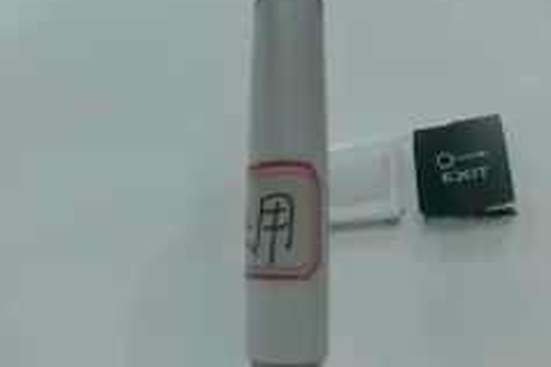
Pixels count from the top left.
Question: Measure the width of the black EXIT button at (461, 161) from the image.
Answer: 8.8 cm or so.

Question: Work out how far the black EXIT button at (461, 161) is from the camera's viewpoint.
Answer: Around 32.3 cm.

